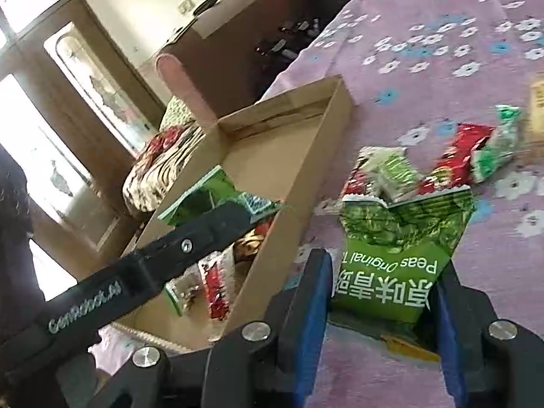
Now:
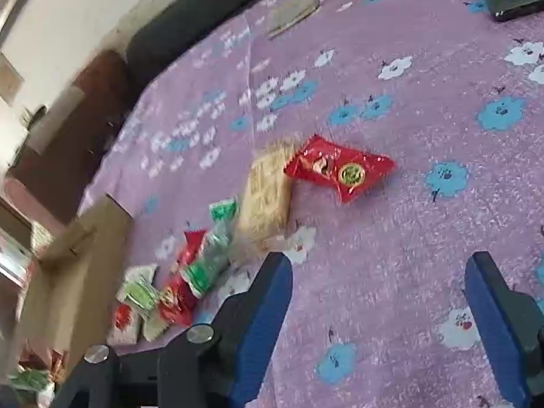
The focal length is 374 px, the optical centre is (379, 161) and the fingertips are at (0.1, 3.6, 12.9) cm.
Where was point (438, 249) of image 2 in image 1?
out of view
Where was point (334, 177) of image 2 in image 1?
out of view
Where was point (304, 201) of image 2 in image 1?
out of view
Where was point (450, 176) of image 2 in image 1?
out of view
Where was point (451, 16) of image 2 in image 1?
out of view
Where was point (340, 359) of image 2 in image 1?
out of view
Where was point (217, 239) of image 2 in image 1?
[509, 135]
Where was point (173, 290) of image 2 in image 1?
[449, 171]
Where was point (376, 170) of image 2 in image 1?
out of view
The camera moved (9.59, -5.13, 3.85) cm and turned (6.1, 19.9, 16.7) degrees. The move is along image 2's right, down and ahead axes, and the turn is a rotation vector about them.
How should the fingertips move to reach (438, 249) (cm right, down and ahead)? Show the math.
In image 1: out of view, so can't triangulate
Depth by eye ~ 15.8 cm
Right of the camera = (x - centre x) * depth / focal length = (438 - 379) * 15.8 / 374 = 2.5 cm
Down from the camera = (y - centre y) * depth / focal length = (249 - 161) * 15.8 / 374 = 3.7 cm
Offset = (right, down, depth) - fingertips = (2.5, 3.7, 15.8) - (0.1, 3.6, 12.9) = (2.4, 0.1, 2.9) cm
Between the fingers? no
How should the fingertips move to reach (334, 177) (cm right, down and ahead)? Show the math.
In image 1: out of view, so can't triangulate
Depth by eye ~ 19.9 cm
Right of the camera = (x - centre x) * depth / focal length = (334 - 379) * 19.9 / 374 = -2.4 cm
Down from the camera = (y - centre y) * depth / focal length = (177 - 161) * 19.9 / 374 = 0.9 cm
Offset = (right, down, depth) - fingertips = (-2.4, 0.9, 19.9) - (0.1, 3.6, 12.9) = (-2.5, -2.7, 7.0) cm
Between the fingers? no
